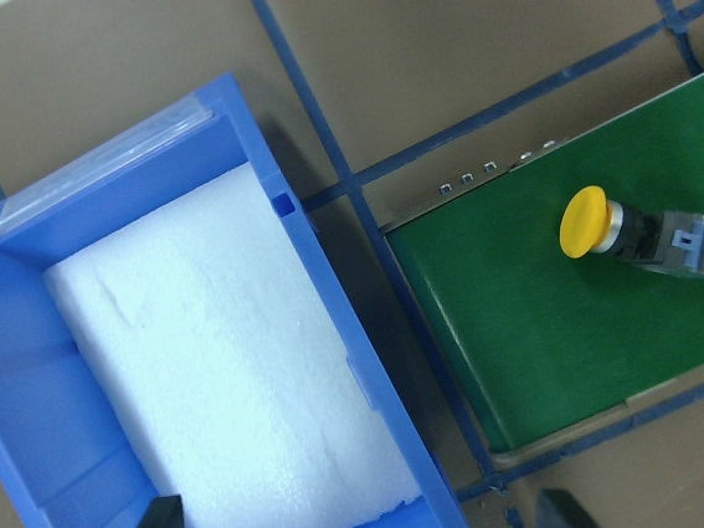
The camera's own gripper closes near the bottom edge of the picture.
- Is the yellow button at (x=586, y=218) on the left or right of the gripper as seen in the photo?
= right
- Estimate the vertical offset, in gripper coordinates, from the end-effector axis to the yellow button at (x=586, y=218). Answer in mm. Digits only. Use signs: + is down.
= -84
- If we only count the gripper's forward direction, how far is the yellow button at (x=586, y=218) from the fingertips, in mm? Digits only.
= 166
